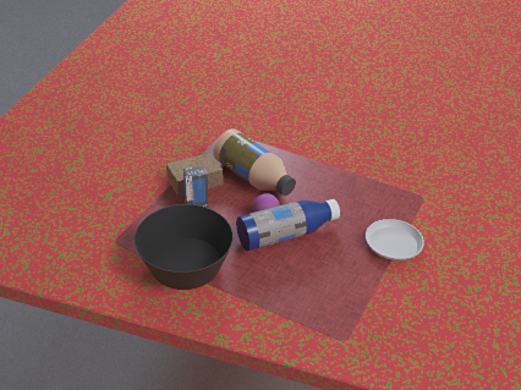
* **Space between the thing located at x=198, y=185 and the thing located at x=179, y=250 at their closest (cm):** 3.9
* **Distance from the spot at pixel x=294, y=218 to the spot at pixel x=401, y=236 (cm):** 16.5
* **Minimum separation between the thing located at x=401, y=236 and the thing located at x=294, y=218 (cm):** 4.3
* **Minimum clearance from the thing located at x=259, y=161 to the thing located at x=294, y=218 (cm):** 3.5
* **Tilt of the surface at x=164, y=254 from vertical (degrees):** 90
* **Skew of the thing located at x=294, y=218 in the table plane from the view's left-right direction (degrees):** 24
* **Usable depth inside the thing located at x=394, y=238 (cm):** 1.0
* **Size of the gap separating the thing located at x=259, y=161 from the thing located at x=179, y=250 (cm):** 11.4
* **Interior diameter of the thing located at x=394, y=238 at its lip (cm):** 7.9
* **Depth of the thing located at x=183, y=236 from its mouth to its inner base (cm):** 4.9
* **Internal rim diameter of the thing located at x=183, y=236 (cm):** 13.0
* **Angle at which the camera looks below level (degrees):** 40
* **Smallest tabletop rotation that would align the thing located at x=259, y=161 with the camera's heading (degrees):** 45
